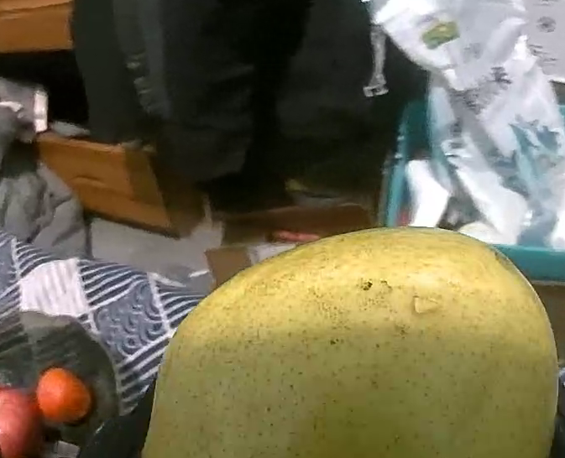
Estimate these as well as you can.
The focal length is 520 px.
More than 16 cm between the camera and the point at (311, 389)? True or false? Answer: False.
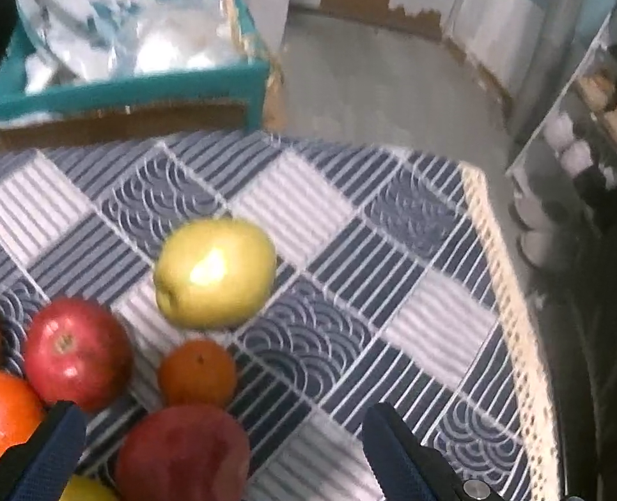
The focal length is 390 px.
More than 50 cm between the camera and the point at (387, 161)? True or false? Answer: False.
